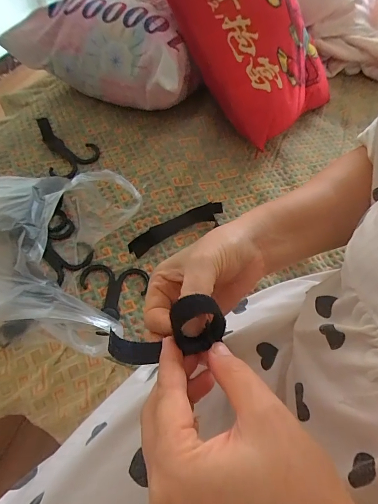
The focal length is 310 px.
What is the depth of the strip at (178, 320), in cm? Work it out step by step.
Edge pixels: (116, 360), (221, 311)
Physical span ≈ 7.5 cm
Span in pixels = √((221 - 116)² + (360 - 311)²) = 116 px
Distance = focal length · physical span / span in pixels = 310 · 7.5 / 116 = 20.0 cm
